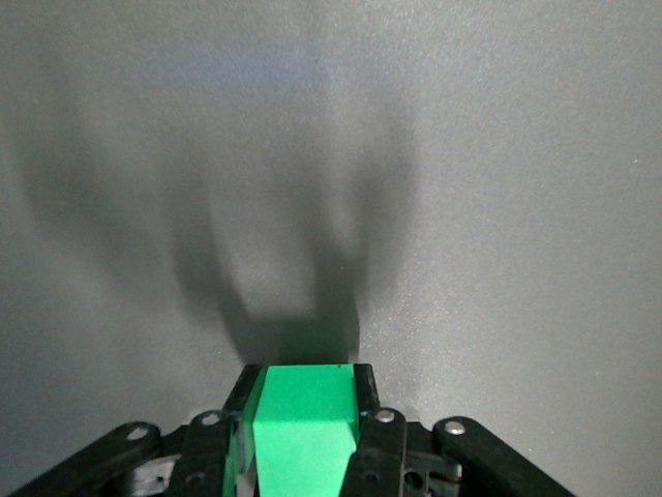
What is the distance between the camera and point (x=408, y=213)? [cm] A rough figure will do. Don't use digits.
Fifteen centimetres
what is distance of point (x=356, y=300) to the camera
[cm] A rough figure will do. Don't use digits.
Sixteen centimetres
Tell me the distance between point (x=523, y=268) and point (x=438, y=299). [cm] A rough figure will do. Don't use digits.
Four centimetres
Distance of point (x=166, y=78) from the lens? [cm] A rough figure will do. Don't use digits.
Thirteen centimetres
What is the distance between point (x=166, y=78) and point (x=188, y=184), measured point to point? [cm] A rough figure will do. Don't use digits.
Four centimetres
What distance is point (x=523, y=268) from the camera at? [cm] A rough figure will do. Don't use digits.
Sixteen centimetres
